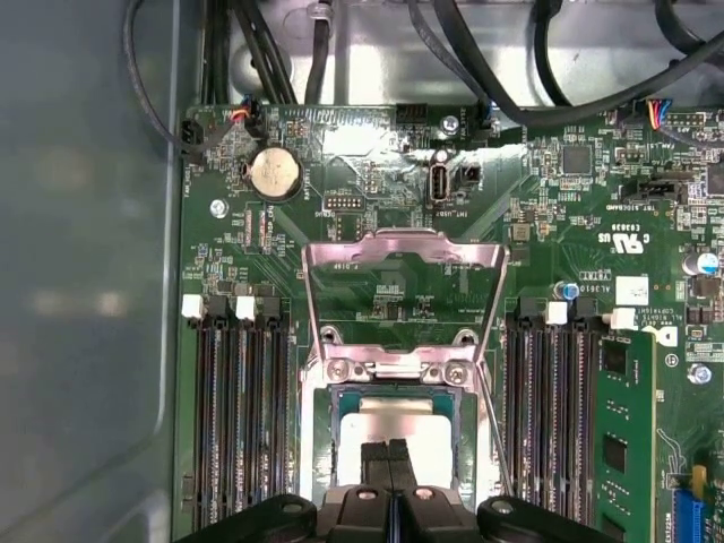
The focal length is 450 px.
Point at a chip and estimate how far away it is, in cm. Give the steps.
Location: (577, 155)
Edge pixels: (562, 159), (591, 159)
Apparent size = 591 - 562 = 29 px
Real size ≈ 1.2 cm
Distance = focal length · real size / apparent size = 450 · 1.2 / 29 = 18.6 cm
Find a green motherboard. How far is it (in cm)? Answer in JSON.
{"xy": [290, 223], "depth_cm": 18.5}
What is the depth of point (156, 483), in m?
0.17
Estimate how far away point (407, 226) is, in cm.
18.3
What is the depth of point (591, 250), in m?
0.18
